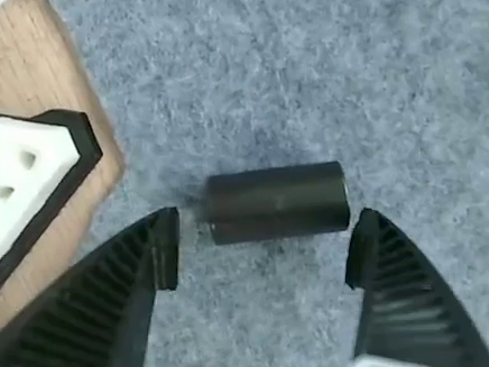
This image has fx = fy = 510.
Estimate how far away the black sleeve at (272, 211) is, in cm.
12.6
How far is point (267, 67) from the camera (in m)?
0.13
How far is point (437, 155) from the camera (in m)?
0.13
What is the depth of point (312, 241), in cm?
13.6
